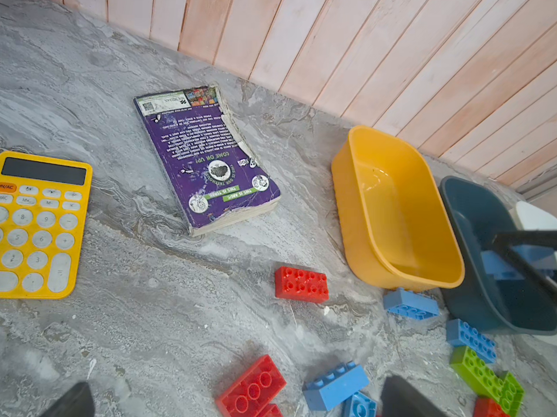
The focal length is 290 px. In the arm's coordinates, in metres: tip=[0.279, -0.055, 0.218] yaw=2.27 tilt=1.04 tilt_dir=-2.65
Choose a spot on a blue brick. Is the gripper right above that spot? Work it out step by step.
Blue brick: at (343, 381)
Going straight down, the gripper lands at: (156, 411)
Offset right in the picture ~ 0.185 m
Offset up in the picture ~ 0.024 m
Picture right, in the arm's axes = (cos(yaw), sin(yaw)) = (cos(2.27), sin(2.27)) = (-0.644, 0.765)
Picture up, in the arm's axes = (-sin(yaw), cos(yaw)) = (-0.765, -0.644)
Move = offset right * picture right + offset up * picture up = 0.185 * (-0.644, 0.765) + 0.024 * (-0.765, -0.644) = (-0.138, 0.126) m
New position = tip + move = (0.279, -0.055) + (-0.138, 0.126) = (0.141, 0.071) m
Distance to move = sqrt((-0.138)**2 + 0.126**2) = 0.187 m
Lined up (within 0.02 m)? 0.187 >= 0.02, so no
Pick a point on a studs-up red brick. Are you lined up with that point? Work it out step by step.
Studs-up red brick: at (299, 284)
Going straight down, the gripper lands at: (156, 411)
Offset right in the picture ~ 0.148 m
Offset up in the picture ~ 0.121 m
Picture right, in the arm's axes = (cos(yaw), sin(yaw)) = (cos(2.27), sin(2.27)) = (-0.644, 0.765)
Picture up, in the arm's axes = (-sin(yaw), cos(yaw)) = (-0.765, -0.644)
Move = offset right * picture right + offset up * picture up = 0.148 * (-0.644, 0.765) + 0.121 * (-0.765, -0.644) = (-0.188, 0.035) m
New position = tip + move = (0.279, -0.055) + (-0.188, 0.035) = (0.091, -0.020) m
Distance to move = sqrt((-0.188)**2 + 0.035**2) = 0.191 m
Lined up (within 0.02 m)? 0.191 >= 0.02, so no
